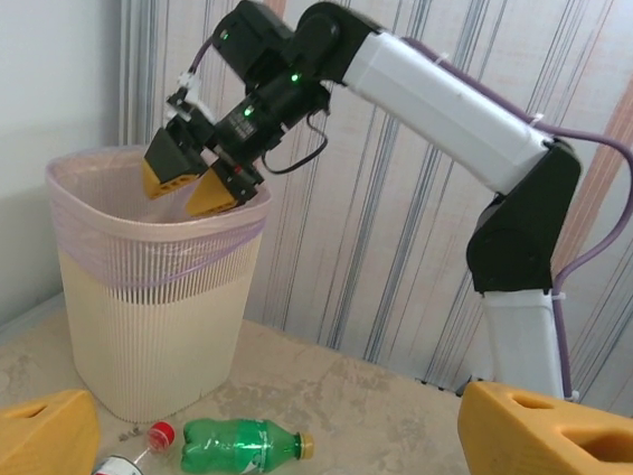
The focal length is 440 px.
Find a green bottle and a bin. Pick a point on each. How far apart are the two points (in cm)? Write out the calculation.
Green bottle: at (236, 446), depth ≈ 50.8 cm
Bin: at (157, 278), depth ≈ 46.8 cm
Gap in the image plane ≈ 21.6 cm
Depth gap = 50.8 - 46.8 = 4.0 cm
Total distance = sqrt(gap in the image plane^2 + depth gap^2) = sqrt(21.6^2 + 4.0^2) = 22.0 cm
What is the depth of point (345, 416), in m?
0.644
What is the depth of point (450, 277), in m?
0.730
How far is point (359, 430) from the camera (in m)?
0.623
